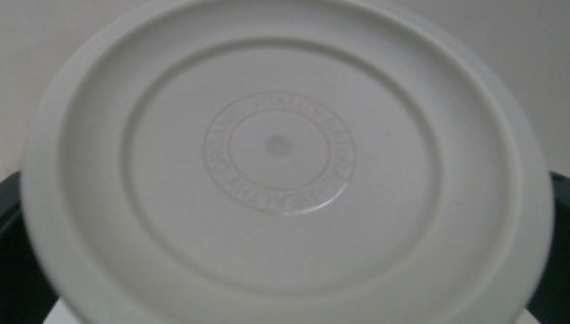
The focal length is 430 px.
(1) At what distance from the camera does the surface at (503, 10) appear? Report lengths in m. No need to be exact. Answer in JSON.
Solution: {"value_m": 0.13}
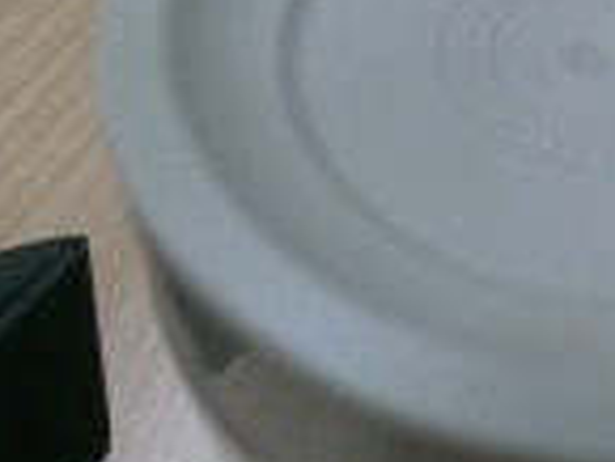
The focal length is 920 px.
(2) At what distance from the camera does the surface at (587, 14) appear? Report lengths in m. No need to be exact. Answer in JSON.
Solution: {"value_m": 0.08}
